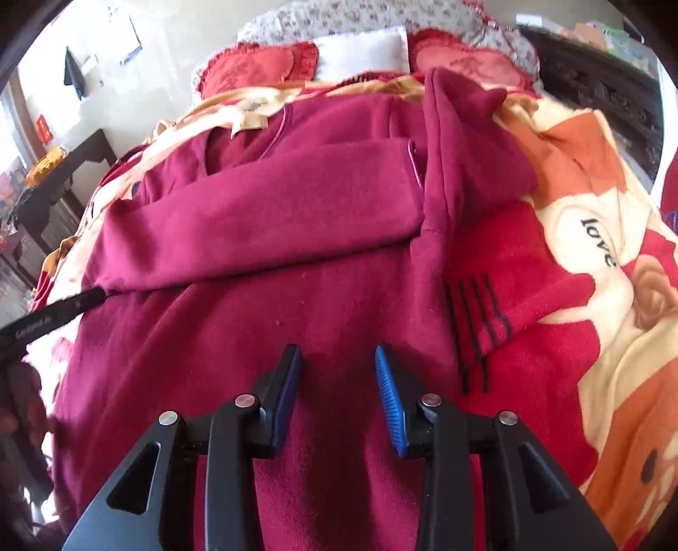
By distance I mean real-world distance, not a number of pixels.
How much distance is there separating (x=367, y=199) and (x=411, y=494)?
0.15 m

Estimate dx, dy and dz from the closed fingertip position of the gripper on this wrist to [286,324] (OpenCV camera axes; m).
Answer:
(-0.029, -0.016, 0.007)

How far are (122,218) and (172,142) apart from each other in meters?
0.18

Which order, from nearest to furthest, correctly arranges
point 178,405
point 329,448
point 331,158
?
point 329,448, point 178,405, point 331,158

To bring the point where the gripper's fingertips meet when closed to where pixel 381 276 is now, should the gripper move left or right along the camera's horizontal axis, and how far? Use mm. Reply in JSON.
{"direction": "right", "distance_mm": 22}

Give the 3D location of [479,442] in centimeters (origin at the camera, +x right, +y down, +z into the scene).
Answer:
(4.3, 4.8, 6.1)

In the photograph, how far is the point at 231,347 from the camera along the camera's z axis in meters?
0.13

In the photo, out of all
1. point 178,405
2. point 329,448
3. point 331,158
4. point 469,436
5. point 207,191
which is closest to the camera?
point 469,436

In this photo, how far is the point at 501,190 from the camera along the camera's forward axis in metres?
0.14

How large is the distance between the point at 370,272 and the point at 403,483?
10.7cm

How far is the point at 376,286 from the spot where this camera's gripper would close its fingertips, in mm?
41

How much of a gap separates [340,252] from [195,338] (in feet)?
0.34

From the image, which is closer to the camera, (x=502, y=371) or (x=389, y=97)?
(x=502, y=371)

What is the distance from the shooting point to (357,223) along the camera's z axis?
151mm

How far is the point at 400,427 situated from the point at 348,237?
0.359 ft

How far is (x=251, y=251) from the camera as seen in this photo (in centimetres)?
15.6

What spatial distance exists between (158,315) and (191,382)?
0.07 m

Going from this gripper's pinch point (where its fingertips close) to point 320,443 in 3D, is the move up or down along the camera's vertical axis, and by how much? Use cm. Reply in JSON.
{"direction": "down", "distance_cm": 3.1}

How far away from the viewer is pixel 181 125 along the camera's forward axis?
14.02 inches

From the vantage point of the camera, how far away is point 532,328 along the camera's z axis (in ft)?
0.37

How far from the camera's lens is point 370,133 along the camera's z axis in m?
0.18

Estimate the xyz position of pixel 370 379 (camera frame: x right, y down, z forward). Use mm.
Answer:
(14, 43, 114)

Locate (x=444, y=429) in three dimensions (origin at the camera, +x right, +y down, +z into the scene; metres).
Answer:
(0.030, 0.041, 0.062)

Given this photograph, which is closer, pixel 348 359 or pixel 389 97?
pixel 348 359

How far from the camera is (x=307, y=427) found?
0.10m

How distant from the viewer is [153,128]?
1.02 metres

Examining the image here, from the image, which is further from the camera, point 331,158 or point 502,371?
point 331,158
